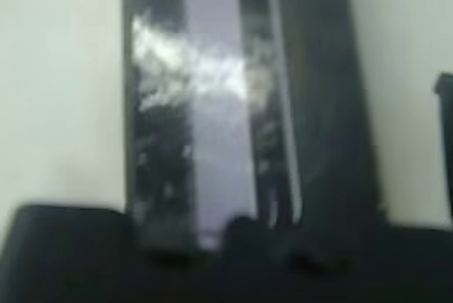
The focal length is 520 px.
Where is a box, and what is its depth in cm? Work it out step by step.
Pixel: (247, 125)
Edges: (126, 73), (354, 35)
Size in the image = √((354 - 126)² + (73 - 35)²) = 231 px
True size ≈ 4.9 cm
Distance = focal length × true size / size in the image = 520 × 4.9 / 231 = 11.0 cm
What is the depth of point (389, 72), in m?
0.131
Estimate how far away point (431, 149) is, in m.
0.124
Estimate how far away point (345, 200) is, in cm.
9.7
